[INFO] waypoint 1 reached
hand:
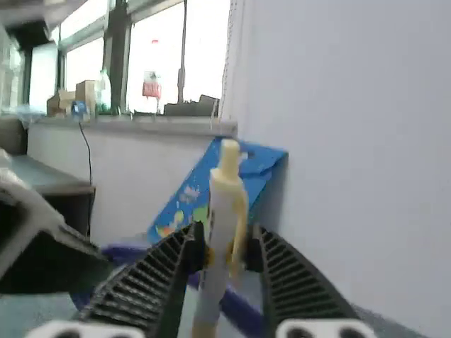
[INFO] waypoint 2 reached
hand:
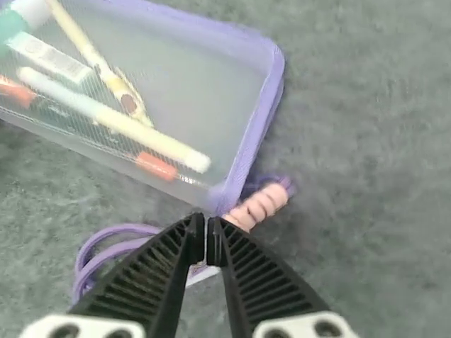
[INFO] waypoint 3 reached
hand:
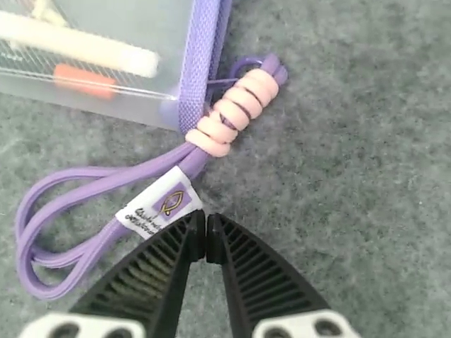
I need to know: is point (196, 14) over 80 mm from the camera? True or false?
True
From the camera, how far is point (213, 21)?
Approx. 125 mm
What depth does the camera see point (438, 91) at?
Approx. 143 mm
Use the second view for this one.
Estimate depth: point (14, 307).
Approx. 169 mm
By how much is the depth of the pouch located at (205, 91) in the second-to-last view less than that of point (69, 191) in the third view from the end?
873 mm
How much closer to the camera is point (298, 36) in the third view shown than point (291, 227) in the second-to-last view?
50 mm
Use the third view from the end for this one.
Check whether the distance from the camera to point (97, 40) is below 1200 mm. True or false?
False
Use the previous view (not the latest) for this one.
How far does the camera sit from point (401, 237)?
Approx. 202 mm
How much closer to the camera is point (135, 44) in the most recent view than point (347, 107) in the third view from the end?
325 mm
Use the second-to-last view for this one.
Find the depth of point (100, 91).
Approx. 226 mm
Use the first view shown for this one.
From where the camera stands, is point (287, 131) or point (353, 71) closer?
Point (353, 71)
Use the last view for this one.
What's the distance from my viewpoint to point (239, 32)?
Approx. 150 mm
